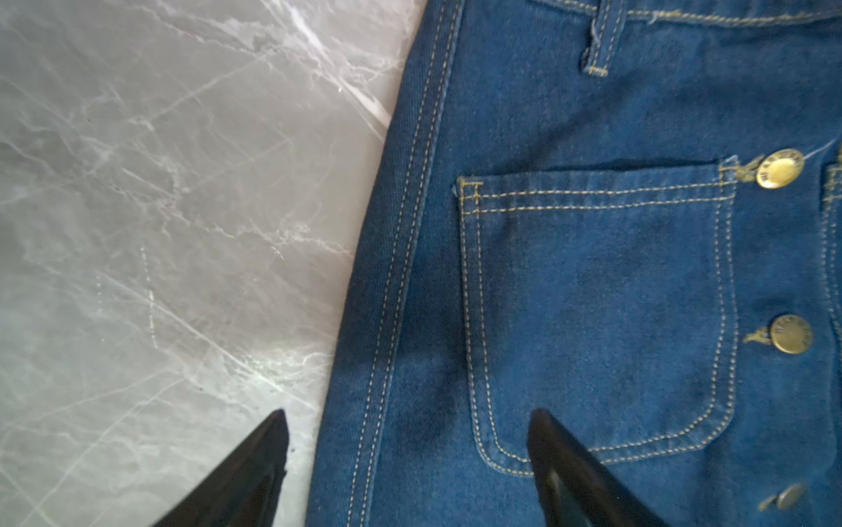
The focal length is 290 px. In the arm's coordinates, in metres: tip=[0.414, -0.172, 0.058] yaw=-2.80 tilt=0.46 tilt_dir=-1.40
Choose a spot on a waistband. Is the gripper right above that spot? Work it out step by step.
Waistband: at (750, 17)
Going straight down, the gripper lands at: (399, 376)
Gap right in the image ≈ 0.144 m
Gap up in the image ≈ 0.144 m
Image right, in the arm's axes = (cos(yaw), sin(yaw)) = (cos(-2.80), sin(-2.80)) = (-0.942, -0.335)
Image up, in the arm's axes = (-sin(yaw), cos(yaw)) = (0.335, -0.942)
Move = gap right × image right + gap up × image up = 0.144 × (-0.942, -0.335) + 0.144 × (0.335, -0.942) = (-0.087, -0.184) m
New position = tip + move = (0.414, -0.172) + (-0.087, -0.184) = (0.327, -0.356) m
Length of the move = √((-0.087)² + (-0.184)²) = 0.204 m
Lined up (within 0.02 m)? 0.204 ≥ 0.02, so no
